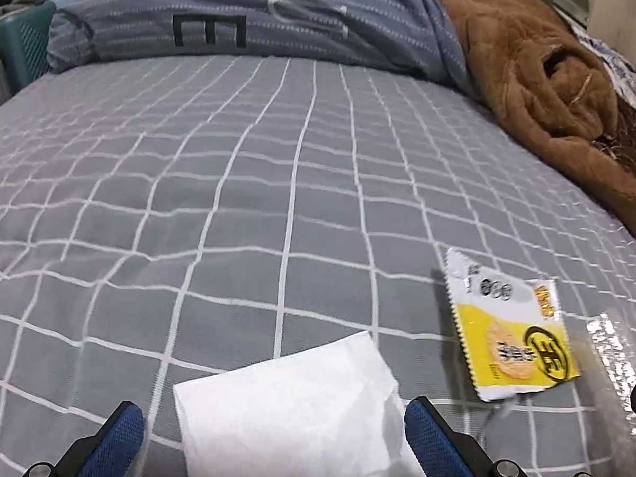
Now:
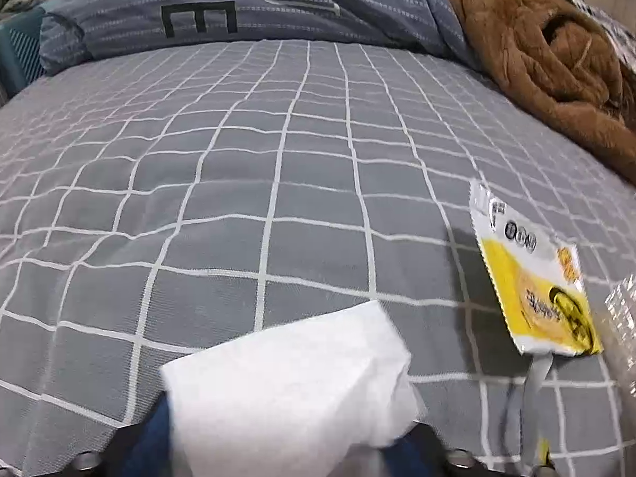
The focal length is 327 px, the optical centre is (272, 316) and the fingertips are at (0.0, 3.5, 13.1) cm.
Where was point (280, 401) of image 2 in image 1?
[287, 421]
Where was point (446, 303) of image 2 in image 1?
[438, 338]
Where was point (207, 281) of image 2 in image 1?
[231, 310]
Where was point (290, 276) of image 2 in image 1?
[305, 310]
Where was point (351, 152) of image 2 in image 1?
[358, 189]
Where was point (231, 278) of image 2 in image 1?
[253, 308]
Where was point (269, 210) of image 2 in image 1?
[285, 245]
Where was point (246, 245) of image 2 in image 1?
[265, 277]
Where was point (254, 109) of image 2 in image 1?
[266, 135]
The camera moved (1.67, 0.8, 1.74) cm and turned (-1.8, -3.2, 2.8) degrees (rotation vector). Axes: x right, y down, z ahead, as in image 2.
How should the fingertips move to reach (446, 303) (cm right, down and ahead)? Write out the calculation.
In image 1: (438, 338)
Lens distortion: too large to triangulate
Depth by eye ≈ 13.6 cm
Right of the camera ≈ 8.1 cm
Down from the camera ≈ -0.6 cm
Offset = (right, down, depth) − fingertips = (8.1, -0.6, 13.6) − (0.0, 3.5, 13.1) = (8.1, -4.1, 0.5) cm
If I closed now, would that point be between the fingertips? no
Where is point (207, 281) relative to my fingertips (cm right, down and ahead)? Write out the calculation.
In image 1: (231, 310)
Lens distortion: small
Corrected for the turn = (231, 310) rotated by (1.8, 3.2, -2.8) degrees = (249, 301)
Parallax in x = 249 − 207 = 42 px
Pixels from centre = 249 − 272 = -23 px
Depth = (focal length × move right − pixels from centre × move ahead) / parallax = (327 × 1.67 − (-23) × 1.74) / 42 = (546.09 − (-40.02)) / 42 = 586.11 / 42 = 14.0 cm
Right of the camera = (x − centre x) × depth / focal length = (207 − 272) × 14.0 / 327 = -2.8 cm
Down from the camera = (y − centre y) × depth / focal length = (281 − 316) × 14.0 / 327 = -1.5 cm
Offset = (right, down, depth) − fingertips = (-2.8, -1.5, 14.0) − (0.0, 3.5, 13.1) = (-2.8, -5.0, 0.9) cm
If I closed now, would that point be between the fingertips? no
